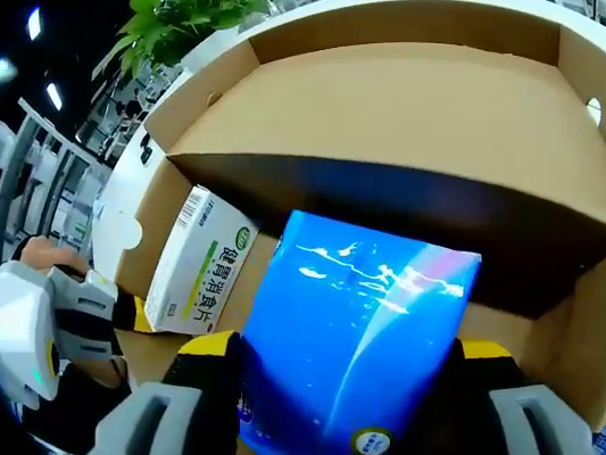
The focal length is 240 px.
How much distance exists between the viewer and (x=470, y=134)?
0.209ft

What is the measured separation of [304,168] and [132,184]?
0.698 metres

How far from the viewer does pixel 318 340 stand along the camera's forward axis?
0.299ft

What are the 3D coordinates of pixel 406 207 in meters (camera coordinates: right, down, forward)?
(0.040, -0.008, 0.087)

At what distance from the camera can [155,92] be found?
393.3 centimetres

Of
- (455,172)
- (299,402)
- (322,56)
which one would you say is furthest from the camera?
(322,56)

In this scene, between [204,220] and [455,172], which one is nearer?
[455,172]

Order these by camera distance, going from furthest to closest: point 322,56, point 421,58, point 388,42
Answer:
point 322,56 > point 388,42 > point 421,58

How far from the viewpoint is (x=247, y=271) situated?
0.662 ft

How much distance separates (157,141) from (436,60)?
0.719ft

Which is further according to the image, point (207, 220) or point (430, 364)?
point (207, 220)

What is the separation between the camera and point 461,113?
0.232 feet

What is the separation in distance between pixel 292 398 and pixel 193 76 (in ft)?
0.833

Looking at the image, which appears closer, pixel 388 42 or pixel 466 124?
pixel 466 124

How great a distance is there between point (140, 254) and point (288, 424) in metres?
0.176

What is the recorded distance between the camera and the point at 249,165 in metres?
0.122

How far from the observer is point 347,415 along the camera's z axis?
7.1cm

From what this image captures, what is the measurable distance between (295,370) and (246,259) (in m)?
0.130

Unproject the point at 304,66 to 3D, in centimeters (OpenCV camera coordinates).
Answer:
(-0.3, -13.0, 16.2)

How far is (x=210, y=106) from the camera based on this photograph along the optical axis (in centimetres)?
19.8

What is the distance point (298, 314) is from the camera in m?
0.101

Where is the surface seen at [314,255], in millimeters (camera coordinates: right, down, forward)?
(5, 13, 109)

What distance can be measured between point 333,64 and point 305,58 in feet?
0.174
